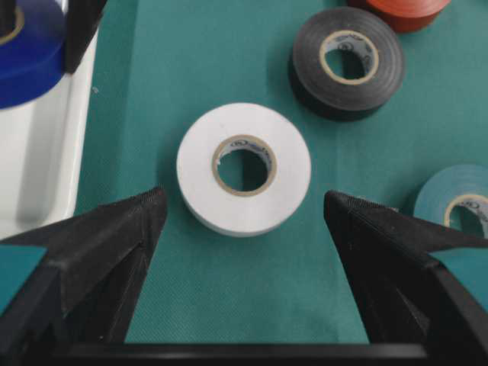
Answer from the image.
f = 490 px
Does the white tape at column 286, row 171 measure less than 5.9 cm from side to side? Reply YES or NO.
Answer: NO
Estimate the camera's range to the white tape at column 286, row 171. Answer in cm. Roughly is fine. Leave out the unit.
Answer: 27
